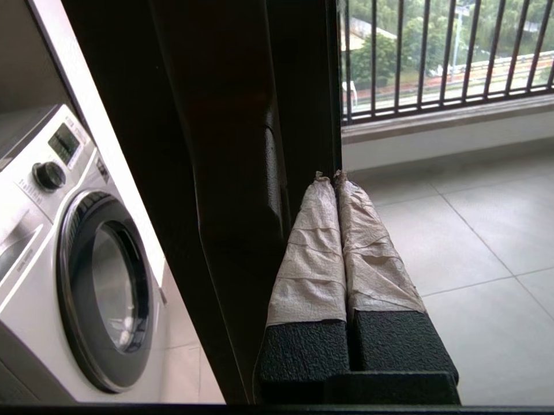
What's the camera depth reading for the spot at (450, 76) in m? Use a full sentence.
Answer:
The spot at (450, 76) sits 2.14 metres from the camera.
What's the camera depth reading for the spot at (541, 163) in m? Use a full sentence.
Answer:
The spot at (541, 163) sits 2.14 metres from the camera.
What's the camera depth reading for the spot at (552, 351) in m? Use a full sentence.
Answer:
The spot at (552, 351) sits 1.25 metres from the camera.
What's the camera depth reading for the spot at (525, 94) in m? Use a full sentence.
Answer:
The spot at (525, 94) sits 2.25 metres from the camera.
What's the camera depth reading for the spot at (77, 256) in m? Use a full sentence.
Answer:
The spot at (77, 256) sits 0.74 metres from the camera.
